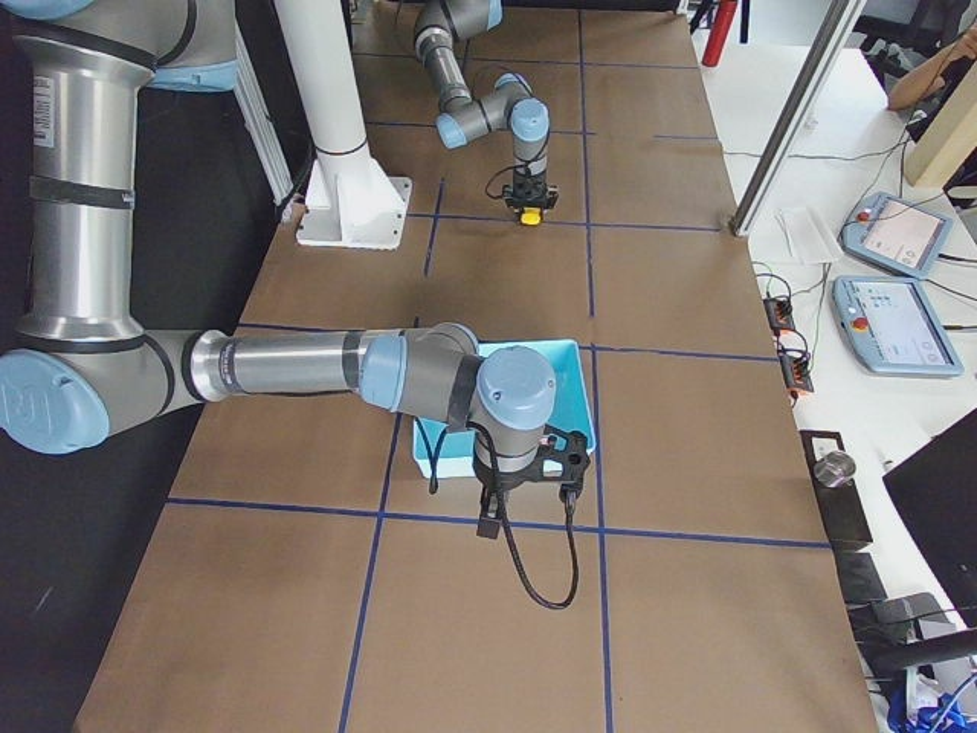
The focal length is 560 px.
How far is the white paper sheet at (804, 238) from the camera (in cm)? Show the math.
Real size ~ 11.4 cm
Endpoints: (789, 249), (820, 226)
Size in pixels = sqrt((820 - 789)**2 + (249 - 226)**2) = 39 px
Distance from the camera = focal length * real size / size in pixels = 560 * 11.4 / 39 = 163.7 cm
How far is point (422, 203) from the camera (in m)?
1.512
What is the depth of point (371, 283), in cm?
134.4
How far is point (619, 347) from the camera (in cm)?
123.7
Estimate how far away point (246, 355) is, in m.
0.709
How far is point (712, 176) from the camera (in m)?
1.580
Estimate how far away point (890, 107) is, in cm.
195.5
